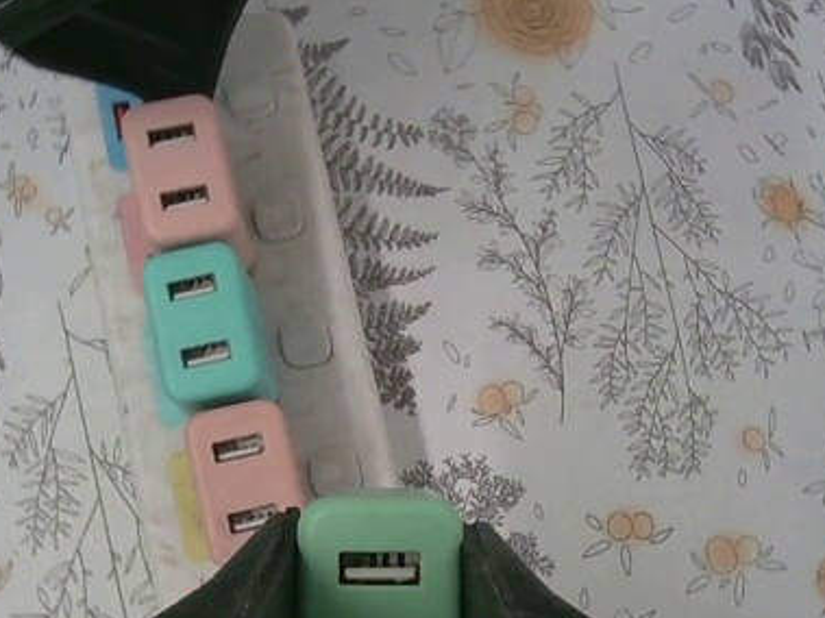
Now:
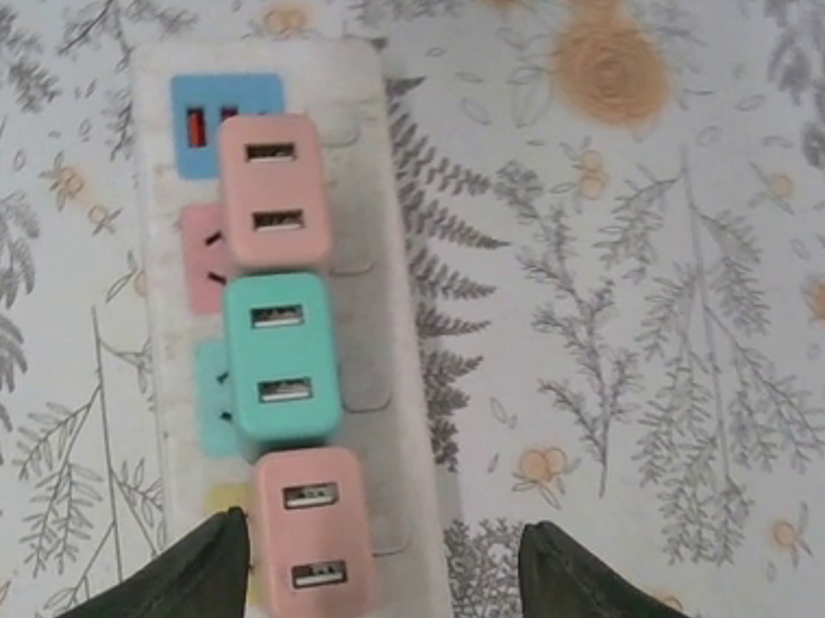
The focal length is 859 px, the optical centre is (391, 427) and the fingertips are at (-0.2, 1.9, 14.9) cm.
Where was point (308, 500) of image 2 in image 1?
[237, 451]
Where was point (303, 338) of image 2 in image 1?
[218, 304]
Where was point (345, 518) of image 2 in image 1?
[273, 466]
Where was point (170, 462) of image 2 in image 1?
[133, 435]
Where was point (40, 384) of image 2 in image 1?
[18, 379]
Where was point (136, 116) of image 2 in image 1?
[69, 118]
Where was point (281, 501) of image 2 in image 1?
[212, 455]
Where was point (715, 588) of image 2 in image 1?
[684, 500]
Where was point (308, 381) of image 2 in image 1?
[227, 343]
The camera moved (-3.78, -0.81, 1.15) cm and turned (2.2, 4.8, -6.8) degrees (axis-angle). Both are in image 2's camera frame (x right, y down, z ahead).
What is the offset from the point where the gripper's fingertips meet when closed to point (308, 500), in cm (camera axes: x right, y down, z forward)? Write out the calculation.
Match in image 1: (237, 451)
Lens distortion: small
With the camera's turn undone = (237, 451) rotated by (-2.2, -4.8, 6.8) degrees = (158, 462)
Disparity in x = 158 - 308 = -150 px
Pixels from centre = 158 - 391 = -233 px
Depth = (focal length × move right - pixels from centre × move ahead) / disparity = (859 × (-3.78) - (-233) × 1.15) / (-150) = (-3247.02 - (-267.95)) / (-150) = -2979.07 / (-150) = 19.9 cm
Right of the camera = (x - centre x) × depth / focal length = (308 - 391) × 19.9 / 859 = -1.9 cm
Down from the camera = (y - centre y) × depth / focal length = (500 - 427) × 19.9 / 859 = 1.7 cm
From the fingertips = (right, down, depth) - fingertips = (-1.9, 1.7, 19.9) - (-0.2, 1.9, 14.9) = (-1.7, -0.2, 5.0) cm
Between the fingers? no
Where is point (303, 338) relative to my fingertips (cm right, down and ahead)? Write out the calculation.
Match in image 1: (218, 304)
Lens distortion: small
With the camera's turn undone = (218, 304) rotated by (-2.2, -4.8, 6.8) degrees = (157, 311)
Disparity in x = 157 - 303 = -146 px
Pixels from centre = 157 - 391 = -234 px
Depth = (focal length × move right - pixels from centre × move ahead) / disparity = (859 × (-3.78) - (-234) × 1.15) / (-146) = (-3247.02 - (-269.1)) / (-146) = -2977.92 / (-146) = 20.4 cm
Right of the camera = (x - centre x) × depth / focal length = (303 - 391) × 20.4 / 859 = -2.1 cm
Down from the camera = (y - centre y) × depth / focal length = (338 - 427) × 20.4 / 859 = -2.1 cm
From the fingertips = (right, down, depth) - fingertips = (-2.1, -2.1, 20.4) - (-0.2, 1.9, 14.9) = (-1.9, -4.0, 5.5) cm
Between the fingers? no
